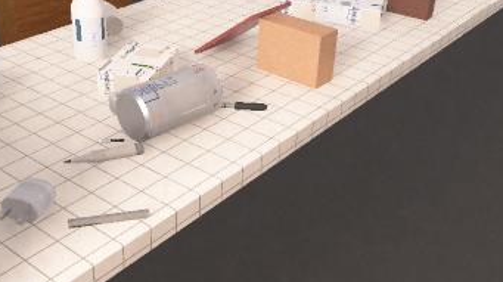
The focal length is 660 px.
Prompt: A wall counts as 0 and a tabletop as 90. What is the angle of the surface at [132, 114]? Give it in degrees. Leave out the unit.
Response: 0

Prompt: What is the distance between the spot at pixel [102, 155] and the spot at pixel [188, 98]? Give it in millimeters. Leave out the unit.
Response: 124

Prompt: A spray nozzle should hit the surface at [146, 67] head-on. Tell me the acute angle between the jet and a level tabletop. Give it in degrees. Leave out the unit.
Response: 89

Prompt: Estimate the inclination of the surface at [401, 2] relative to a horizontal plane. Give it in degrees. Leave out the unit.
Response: 90

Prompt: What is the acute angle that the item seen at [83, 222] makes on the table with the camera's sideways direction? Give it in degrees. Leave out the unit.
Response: 18

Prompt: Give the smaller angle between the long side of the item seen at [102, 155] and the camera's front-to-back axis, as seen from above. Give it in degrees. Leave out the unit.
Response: 63

